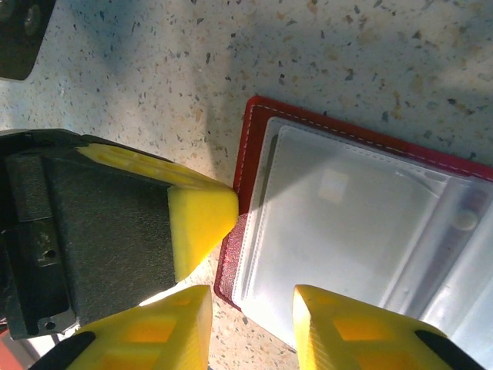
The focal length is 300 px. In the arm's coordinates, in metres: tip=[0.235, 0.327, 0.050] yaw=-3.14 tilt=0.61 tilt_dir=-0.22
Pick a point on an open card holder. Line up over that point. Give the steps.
Open card holder: pixel (347, 216)
Going straight down, the gripper lands at: (303, 248)
Offset right in the picture ≈ 0.016 m
Offset up in the picture ≈ 0.019 m
Picture right, in the arm's axes = (cos(yaw), sin(yaw)) = (cos(-3.14), sin(-3.14)) = (-1.000, -0.002)
Picture up, in the arm's axes = (-sin(yaw), cos(yaw)) = (0.002, -1.000)
Move = offset right × picture right + offset up × picture up = 0.016 × (-1.000, -0.002) + 0.019 × (0.002, -1.000) = (-0.016, -0.019) m
Target = tip + move = (0.235, 0.327) + (-0.016, -0.019) = (0.219, 0.308) m
Distance to move = √((-0.016)² + (-0.019)²) = 0.025 m
Lined up to begin with (within 0.02 m)? 0.025 ≥ 0.02, so no
